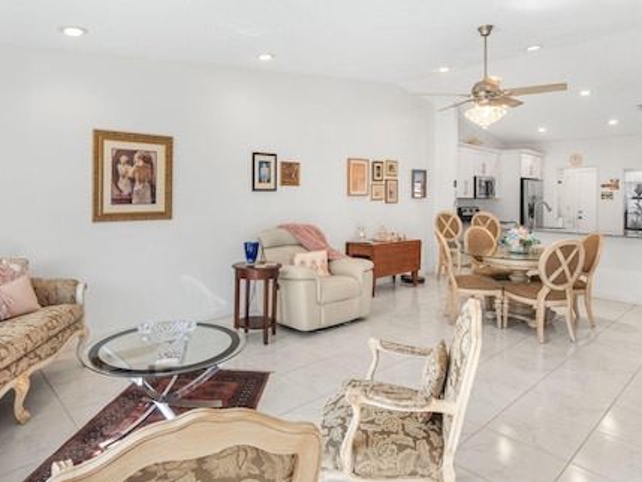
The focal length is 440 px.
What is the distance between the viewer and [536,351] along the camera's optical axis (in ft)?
13.2

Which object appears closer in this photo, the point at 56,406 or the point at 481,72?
the point at 56,406

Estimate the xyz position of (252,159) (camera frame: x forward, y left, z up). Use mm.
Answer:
(4925, 781, 931)

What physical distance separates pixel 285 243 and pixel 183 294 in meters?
1.20

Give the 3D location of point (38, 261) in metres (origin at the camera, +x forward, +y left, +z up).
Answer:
(3.74, 2.41, -0.16)

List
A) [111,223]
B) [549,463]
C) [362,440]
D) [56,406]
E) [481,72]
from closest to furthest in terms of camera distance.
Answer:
[362,440] < [549,463] < [56,406] < [111,223] < [481,72]

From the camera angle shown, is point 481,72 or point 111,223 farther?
point 481,72

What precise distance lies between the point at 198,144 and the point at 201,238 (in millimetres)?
988

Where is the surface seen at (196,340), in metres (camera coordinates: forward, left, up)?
(2.83, 0.79, -0.62)

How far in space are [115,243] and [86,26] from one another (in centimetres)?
190

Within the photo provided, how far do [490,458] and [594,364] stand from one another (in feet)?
6.17

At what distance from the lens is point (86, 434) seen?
2.63 m

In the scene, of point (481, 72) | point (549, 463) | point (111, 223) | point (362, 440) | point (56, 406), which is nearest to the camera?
point (362, 440)

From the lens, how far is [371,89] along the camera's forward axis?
6045 mm

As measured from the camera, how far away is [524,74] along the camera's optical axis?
17.9ft

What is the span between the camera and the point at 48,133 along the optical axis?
368 cm

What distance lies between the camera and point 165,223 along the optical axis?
4.41m

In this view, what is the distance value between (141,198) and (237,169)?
107cm

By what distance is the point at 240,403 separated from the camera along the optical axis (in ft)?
9.90

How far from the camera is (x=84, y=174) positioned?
390cm

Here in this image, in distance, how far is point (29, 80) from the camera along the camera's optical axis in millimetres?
3559

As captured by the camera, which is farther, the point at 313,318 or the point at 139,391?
the point at 313,318

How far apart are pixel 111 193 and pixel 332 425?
322cm
